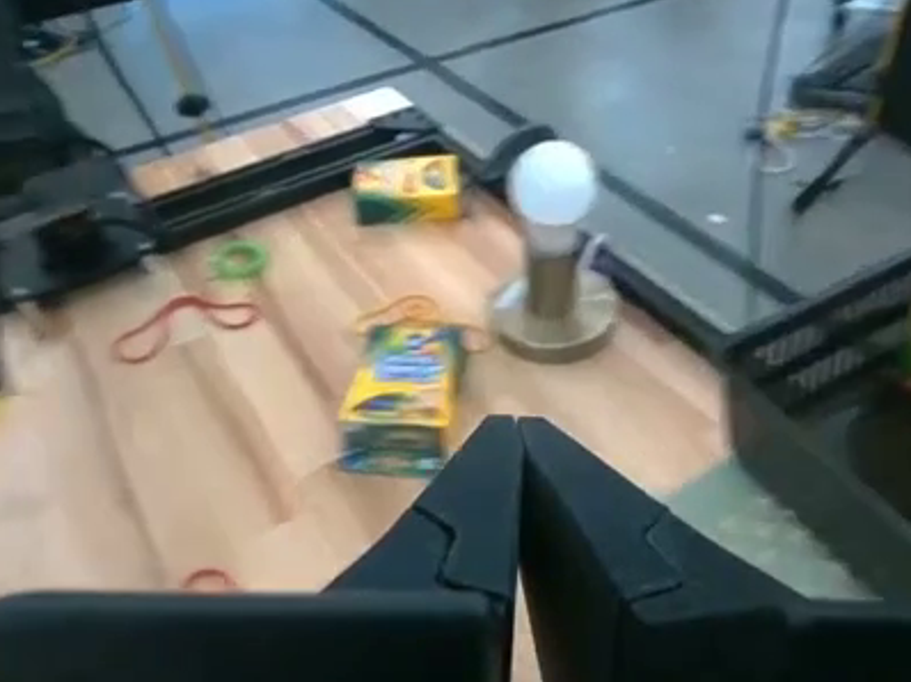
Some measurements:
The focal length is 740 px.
Question: Jaw opening for the white ball at (550,175)?
Answer: 2.3in.

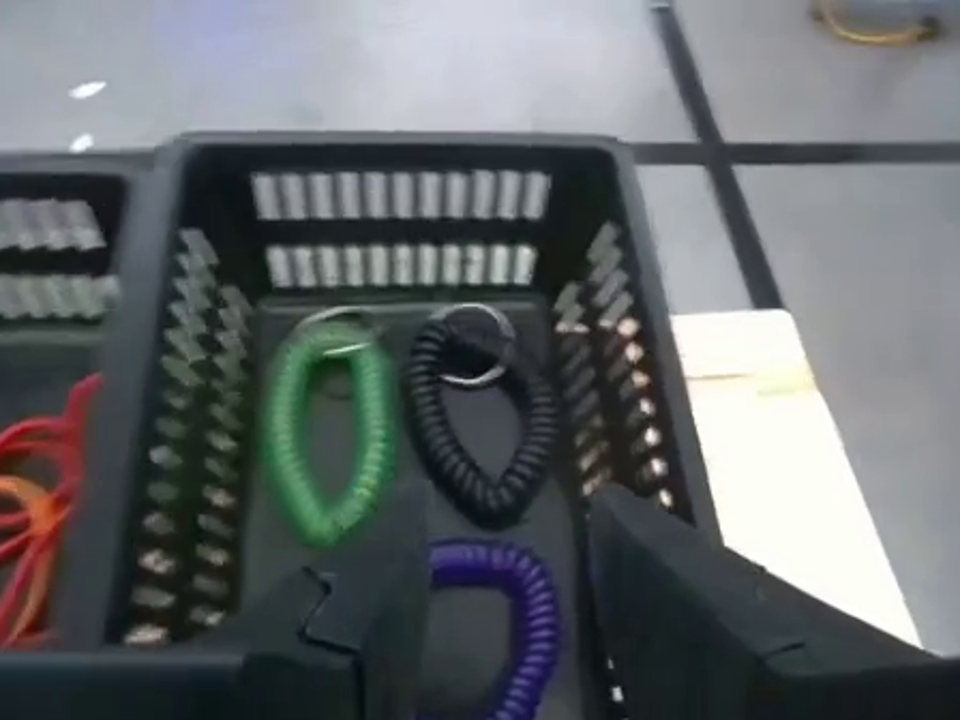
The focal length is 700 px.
Question: Jaw opening for the black coil at (455,346)?
Answer: 1.6in.

